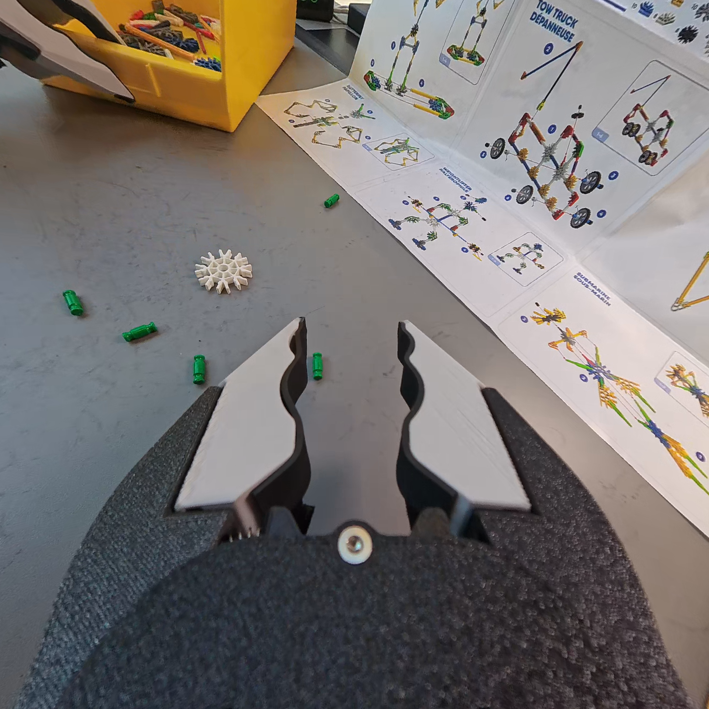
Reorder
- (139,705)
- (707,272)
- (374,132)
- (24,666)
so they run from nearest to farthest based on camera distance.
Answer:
(139,705) < (24,666) < (707,272) < (374,132)

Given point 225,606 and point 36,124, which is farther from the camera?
point 36,124

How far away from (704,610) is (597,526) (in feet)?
0.684

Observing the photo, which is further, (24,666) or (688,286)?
(688,286)

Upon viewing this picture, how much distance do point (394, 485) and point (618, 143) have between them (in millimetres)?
339

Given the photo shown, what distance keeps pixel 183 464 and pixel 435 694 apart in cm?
6.2

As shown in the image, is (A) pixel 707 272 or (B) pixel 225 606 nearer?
(B) pixel 225 606

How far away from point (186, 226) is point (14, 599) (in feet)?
0.758

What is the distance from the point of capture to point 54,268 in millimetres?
196

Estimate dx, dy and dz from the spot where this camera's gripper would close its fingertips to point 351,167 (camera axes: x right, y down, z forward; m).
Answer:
(-0.003, -0.182, 0.160)

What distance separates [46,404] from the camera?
0.516ft

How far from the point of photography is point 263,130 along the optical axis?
319 mm

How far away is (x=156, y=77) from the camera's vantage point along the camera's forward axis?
25.6 centimetres

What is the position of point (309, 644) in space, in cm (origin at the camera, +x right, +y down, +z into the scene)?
(-0.6, 4.0, 4.1)

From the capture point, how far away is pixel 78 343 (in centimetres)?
17.6

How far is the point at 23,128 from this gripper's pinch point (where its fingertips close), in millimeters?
351

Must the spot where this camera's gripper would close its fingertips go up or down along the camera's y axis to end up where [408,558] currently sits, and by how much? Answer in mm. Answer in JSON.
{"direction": "down", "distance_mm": 49}

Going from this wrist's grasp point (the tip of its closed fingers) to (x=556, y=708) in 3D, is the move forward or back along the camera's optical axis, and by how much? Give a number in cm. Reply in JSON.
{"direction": "back", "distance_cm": 11.6}

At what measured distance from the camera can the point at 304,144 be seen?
1.044 ft

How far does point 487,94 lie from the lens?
29.8 centimetres

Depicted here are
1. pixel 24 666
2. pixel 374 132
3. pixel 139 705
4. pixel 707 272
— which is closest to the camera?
pixel 139 705

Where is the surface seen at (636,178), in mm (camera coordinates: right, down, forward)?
(245, -153, 259)

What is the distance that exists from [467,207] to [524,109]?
3.81 inches

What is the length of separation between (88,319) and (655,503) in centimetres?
37.5

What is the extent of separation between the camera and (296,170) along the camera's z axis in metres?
0.295

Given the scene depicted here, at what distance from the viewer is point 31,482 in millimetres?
141

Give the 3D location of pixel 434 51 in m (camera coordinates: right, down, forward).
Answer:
(0.084, -0.316, 0.310)
